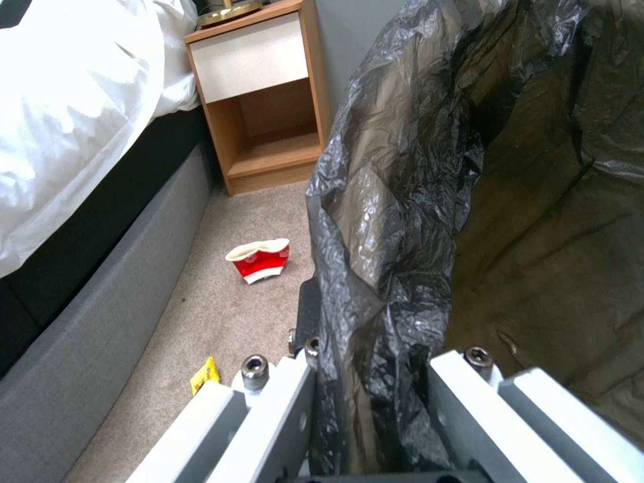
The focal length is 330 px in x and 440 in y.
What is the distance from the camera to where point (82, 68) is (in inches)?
24.81

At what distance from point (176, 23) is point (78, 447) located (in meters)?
0.86

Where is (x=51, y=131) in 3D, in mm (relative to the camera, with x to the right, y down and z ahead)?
(-473, -149, 565)

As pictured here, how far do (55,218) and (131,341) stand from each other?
0.23 meters

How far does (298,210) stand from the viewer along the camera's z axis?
1014 millimetres

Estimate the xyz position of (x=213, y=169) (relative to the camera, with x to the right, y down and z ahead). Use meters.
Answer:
(-0.375, -0.197, 1.140)

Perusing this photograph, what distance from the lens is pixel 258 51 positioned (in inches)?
38.28

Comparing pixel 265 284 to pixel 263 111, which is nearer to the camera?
pixel 265 284

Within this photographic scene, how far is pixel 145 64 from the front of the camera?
2.449ft

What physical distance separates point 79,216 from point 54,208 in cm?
5.8

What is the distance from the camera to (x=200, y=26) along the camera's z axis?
1.02 metres

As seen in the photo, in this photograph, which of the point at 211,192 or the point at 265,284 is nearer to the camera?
the point at 265,284

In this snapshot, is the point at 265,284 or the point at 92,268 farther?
the point at 265,284

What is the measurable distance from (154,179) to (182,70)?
1.044ft

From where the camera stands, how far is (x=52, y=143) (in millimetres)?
565

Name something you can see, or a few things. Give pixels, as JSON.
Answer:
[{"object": "crinkled black bag", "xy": [390, 221]}]

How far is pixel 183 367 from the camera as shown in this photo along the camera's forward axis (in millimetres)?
681

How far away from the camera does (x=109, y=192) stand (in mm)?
690
